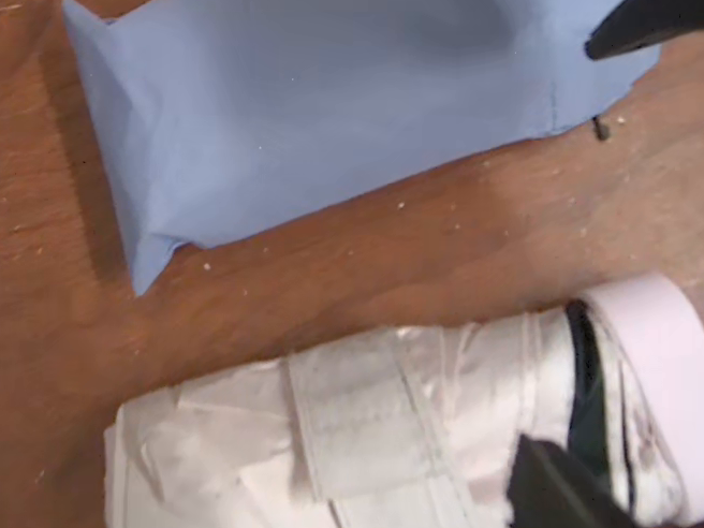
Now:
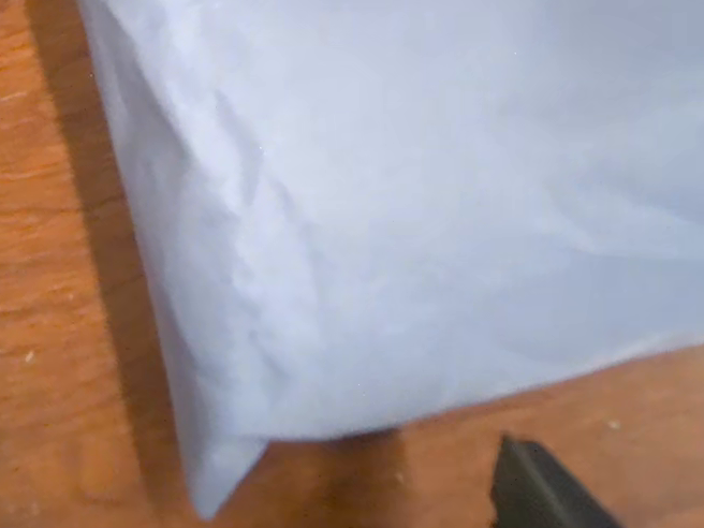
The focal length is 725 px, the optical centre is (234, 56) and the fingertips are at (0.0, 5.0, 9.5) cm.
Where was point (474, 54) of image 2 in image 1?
[264, 59]
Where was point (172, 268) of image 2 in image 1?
[124, 168]
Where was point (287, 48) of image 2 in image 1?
[181, 69]
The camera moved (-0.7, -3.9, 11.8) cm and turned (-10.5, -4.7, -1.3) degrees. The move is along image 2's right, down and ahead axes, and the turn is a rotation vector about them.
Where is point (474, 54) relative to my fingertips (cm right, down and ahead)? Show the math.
Same point in image 1: (264, 59)
Lens distortion: small
With the camera's turn undone = (264, 59) rotated by (10.5, 4.7, 1.3) degrees = (327, -74)
Parallax in x = 327 - 474 = -147 px
Pixels from centre = 327 - 234 = 93 px
Depth = (focal length * move right - pixels from centre * move ahead) / parallax = (725 * (-0.7) - 93 * 11.8) / (-147) = (-507.5 - 1097.4) / (-147) = -1604.9 / (-147) = 10.9 cm
Right of the camera = (x - centre x) * depth / focal length = (474 - 234) * 10.9 / 725 = 3.6 cm
Down from the camera = (y - centre y) * depth / focal length = (54 - 56) * 10.9 / 725 = 0.0 cm
Offset = (right, down, depth) - fingertips = (3.6, 0.0, 10.9) - (0.0, 5.0, 9.5) = (3.6, -5.0, 1.4) cm
Would closing now pinch that exact spot? no
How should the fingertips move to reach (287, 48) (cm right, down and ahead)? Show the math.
Same point in image 1: (181, 69)
Lens distortion: small
With the camera's turn undone = (181, 69) rotated by (10.5, 4.7, 1.3) degrees = (242, -65)
Parallax in y = -65 - 48 = -113 px
Pixels from centre = -65 - 56 = -121 px
Depth = (focal length * move down - pixels from centre * move ahead) / parallax = (725 * (-3.9) - (-121) * 11.8) / (-113) = (-2827.5 - (-1427.8)) / (-113) = -1399.7 / (-113) = 12.4 cm
Right of the camera = (x - centre x) * depth / focal length = (287 - 234) * 12.4 / 725 = 0.9 cm
Down from the camera = (y - centre y) * depth / focal length = (48 - 56) * 12.4 / 725 = -0.1 cm
Offset = (right, down, depth) - fingertips = (0.9, -0.1, 12.4) - (0.0, 5.0, 9.5) = (0.9, -5.1, 2.9) cm
Would closing now pinch that exact spot? no
